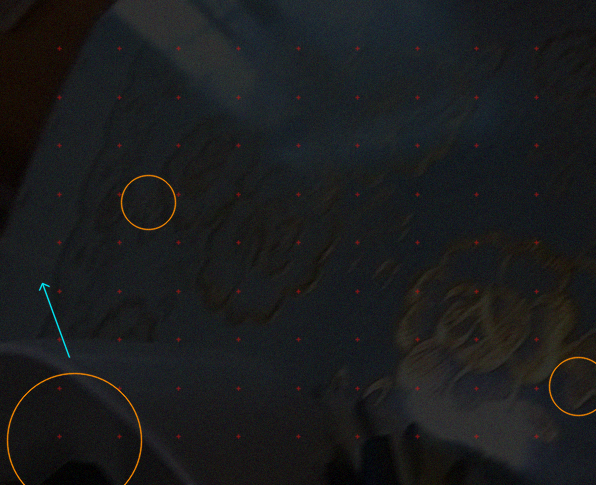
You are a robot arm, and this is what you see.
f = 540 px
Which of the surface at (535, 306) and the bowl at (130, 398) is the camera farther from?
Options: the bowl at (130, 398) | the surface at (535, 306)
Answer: the surface at (535, 306)
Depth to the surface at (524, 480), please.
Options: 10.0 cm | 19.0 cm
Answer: 19.0 cm
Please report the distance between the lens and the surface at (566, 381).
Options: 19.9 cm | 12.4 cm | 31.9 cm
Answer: 19.9 cm
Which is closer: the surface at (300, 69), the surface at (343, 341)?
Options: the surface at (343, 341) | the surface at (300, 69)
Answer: the surface at (343, 341)
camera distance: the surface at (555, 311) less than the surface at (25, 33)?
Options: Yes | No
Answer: Yes
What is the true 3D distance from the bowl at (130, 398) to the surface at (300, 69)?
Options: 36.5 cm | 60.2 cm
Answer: 36.5 cm
